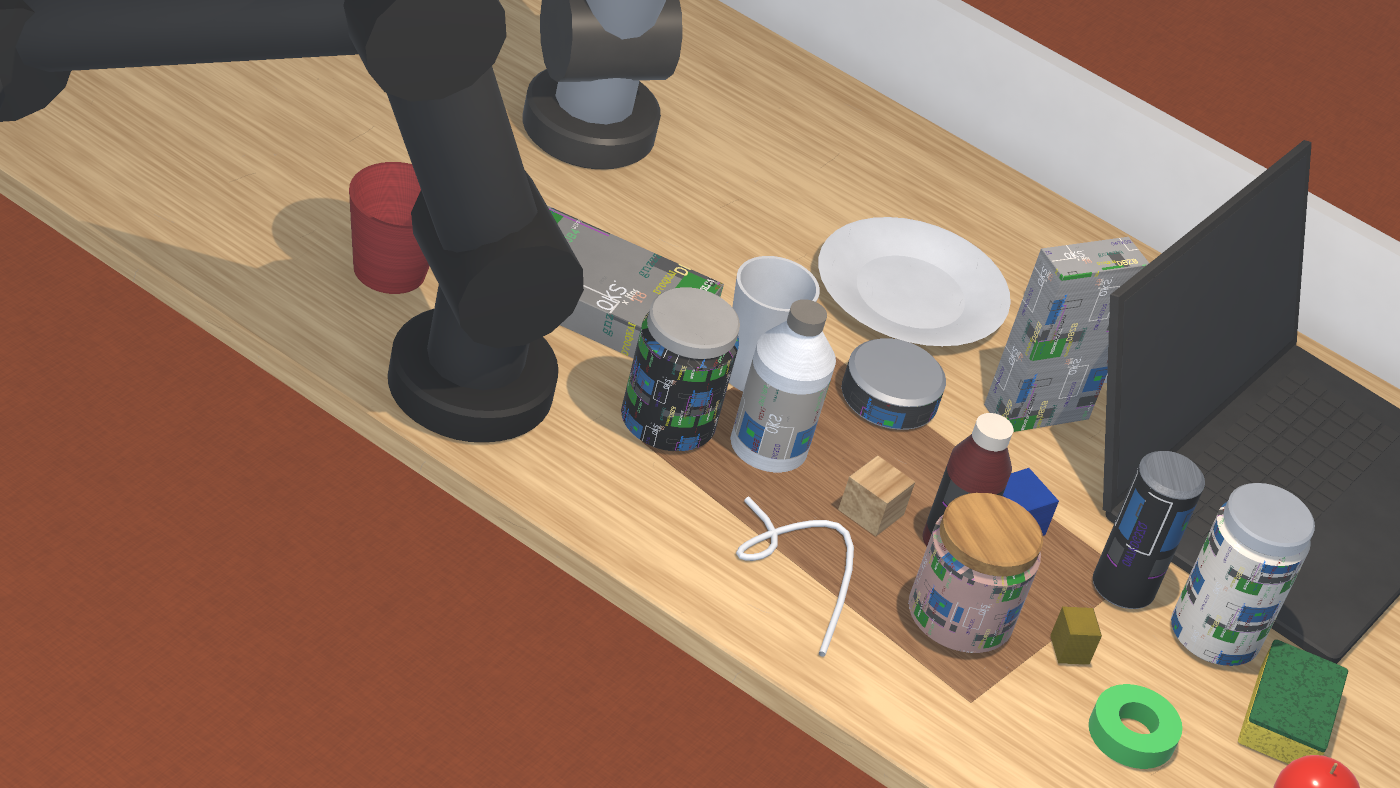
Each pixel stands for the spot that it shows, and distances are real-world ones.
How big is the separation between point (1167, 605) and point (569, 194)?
2.152 ft

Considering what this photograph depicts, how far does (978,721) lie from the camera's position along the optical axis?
208.2cm

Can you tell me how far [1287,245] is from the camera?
2.413 meters

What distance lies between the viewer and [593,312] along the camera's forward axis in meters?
2.302

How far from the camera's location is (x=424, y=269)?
2309 millimetres

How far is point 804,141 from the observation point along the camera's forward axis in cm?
259.6

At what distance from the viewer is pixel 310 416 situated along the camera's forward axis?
3188mm

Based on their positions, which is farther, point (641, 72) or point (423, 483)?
point (423, 483)

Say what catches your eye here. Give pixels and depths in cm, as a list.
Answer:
- laptop (1257, 405): 241.7 cm

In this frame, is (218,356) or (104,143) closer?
(104,143)

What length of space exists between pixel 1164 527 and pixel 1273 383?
0.358 metres

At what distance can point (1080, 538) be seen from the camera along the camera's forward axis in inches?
88.93

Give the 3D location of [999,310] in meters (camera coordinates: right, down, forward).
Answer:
(0.267, -0.074, 2.437)

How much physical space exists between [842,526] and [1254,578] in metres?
0.329

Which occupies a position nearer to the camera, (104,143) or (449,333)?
(449,333)

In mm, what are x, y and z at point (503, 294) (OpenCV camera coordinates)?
(-151, -77, 2103)

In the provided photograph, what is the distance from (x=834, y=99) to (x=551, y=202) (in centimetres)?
35.5

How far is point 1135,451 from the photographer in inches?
89.68
